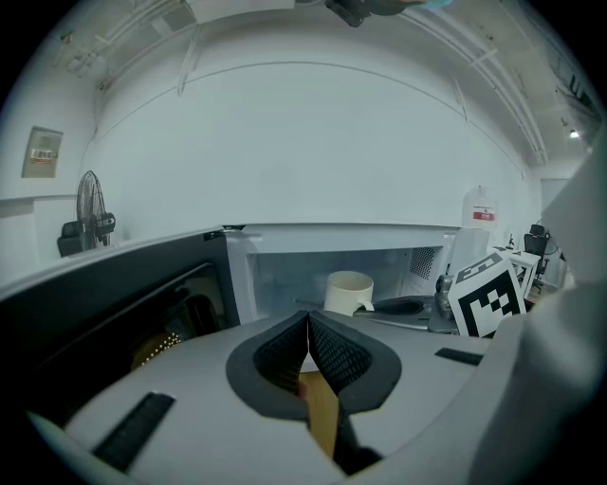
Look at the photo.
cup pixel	x=348, y=292
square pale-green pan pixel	square pale-green pan not visible
